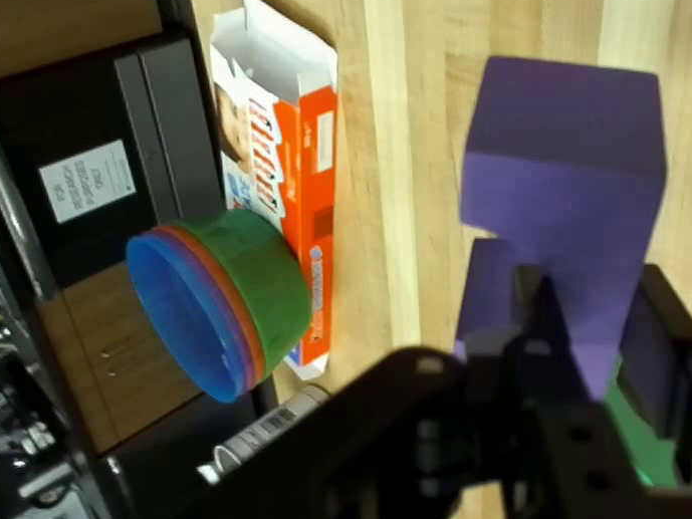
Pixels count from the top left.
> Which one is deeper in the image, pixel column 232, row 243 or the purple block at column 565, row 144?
pixel column 232, row 243
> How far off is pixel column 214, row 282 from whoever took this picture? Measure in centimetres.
44
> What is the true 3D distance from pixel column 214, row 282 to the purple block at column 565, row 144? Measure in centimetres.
32
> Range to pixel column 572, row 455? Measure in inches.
3
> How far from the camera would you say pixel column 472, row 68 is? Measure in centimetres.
31
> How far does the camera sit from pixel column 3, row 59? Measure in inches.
96
